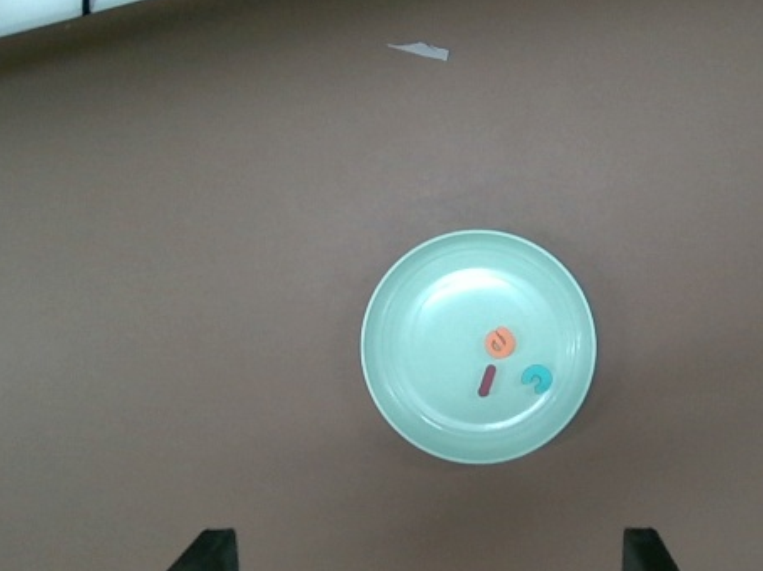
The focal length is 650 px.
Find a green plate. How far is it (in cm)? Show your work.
Position in the image: (478, 331)
Opposite edges: (362, 346), (595, 346)
Apparent span = 595 - 362 = 233 px
Physical span ~ 19.7 cm
Depth = focal length * physical span / apparent span = 650 * 19.7 / 233 = 55.0 cm
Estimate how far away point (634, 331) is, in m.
0.570
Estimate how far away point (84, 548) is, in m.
0.580
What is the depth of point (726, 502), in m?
0.569
